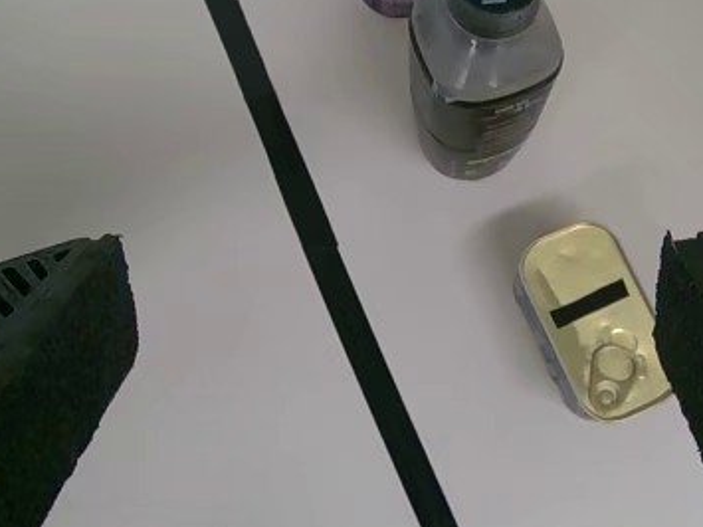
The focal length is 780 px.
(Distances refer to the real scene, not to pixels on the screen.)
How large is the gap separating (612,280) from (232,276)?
0.212m

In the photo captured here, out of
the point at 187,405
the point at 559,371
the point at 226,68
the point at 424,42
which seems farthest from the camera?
the point at 226,68

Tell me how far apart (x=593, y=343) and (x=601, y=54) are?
19.7cm

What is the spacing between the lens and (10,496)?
0.291 ft

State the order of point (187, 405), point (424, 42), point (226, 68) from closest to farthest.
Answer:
point (424, 42), point (187, 405), point (226, 68)

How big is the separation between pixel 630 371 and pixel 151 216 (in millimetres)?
282

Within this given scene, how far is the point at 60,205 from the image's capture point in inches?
18.71

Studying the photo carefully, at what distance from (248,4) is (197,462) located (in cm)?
27.9

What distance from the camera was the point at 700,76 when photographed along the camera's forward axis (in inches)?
18.29

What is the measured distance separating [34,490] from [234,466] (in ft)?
1.142

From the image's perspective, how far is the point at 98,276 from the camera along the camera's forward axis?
0.111 m

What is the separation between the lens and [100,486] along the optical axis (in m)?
0.435

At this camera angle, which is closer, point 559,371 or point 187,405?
point 559,371

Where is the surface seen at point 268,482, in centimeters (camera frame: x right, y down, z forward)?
(-4.2, 11.5, 42.8)

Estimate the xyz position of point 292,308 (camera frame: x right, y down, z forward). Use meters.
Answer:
(-0.032, 0.024, 0.450)

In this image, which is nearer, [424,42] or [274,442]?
[424,42]

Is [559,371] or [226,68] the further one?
[226,68]

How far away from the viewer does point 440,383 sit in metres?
0.433

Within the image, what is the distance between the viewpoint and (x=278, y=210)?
0.464 meters

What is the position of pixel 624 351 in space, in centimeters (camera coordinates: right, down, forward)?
(13.8, 4.5, 38.4)

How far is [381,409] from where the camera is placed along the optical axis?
43.2 cm

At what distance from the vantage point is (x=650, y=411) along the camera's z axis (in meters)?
0.420

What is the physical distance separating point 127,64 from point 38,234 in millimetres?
116
